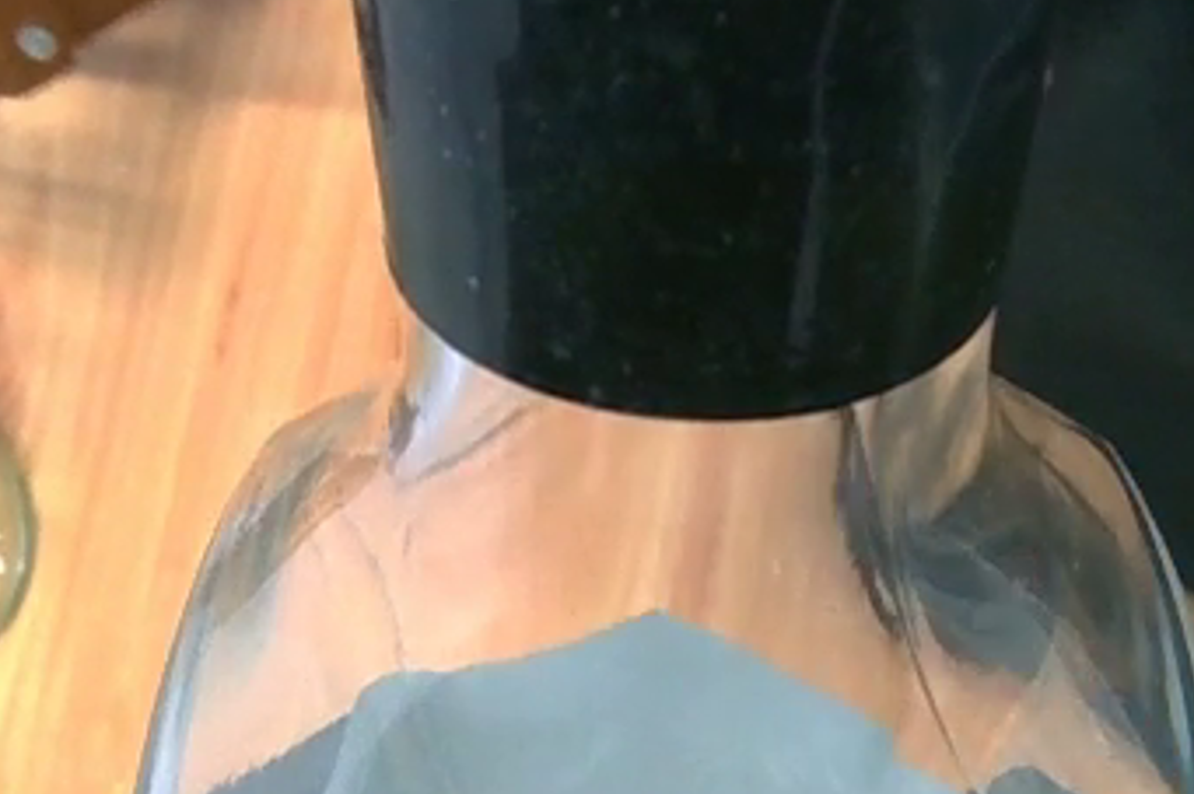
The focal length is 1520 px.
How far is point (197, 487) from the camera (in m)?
0.45
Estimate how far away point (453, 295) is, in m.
0.07
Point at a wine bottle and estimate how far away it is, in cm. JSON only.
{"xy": [691, 774], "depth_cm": 7.7}
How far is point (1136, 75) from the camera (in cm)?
30.2
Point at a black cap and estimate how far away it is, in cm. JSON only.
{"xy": [709, 71], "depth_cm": 6.3}
